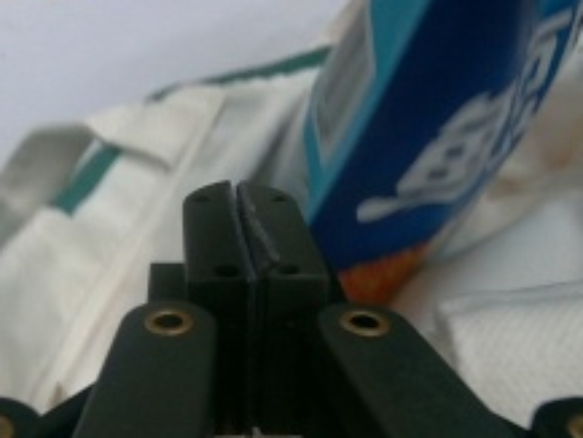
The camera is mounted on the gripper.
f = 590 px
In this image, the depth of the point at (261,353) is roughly 8.7 centimeters.
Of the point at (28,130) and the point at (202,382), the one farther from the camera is the point at (28,130).
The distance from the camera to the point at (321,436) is 8.1 centimeters.
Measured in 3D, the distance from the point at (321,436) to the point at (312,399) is 0.5 centimeters.
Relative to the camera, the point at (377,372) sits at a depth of 7.0 centimeters.
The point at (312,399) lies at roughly 8.3 centimeters from the camera.
